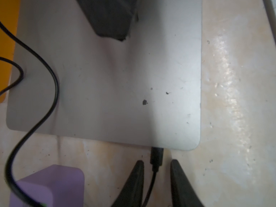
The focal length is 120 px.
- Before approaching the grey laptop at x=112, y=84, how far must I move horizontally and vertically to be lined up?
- Shift 4.0cm left and 4.7cm up.
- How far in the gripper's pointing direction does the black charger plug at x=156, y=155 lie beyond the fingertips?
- I'd say 0.9cm.
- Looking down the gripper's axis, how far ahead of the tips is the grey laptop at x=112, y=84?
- The grey laptop at x=112, y=84 is 4.3cm ahead.
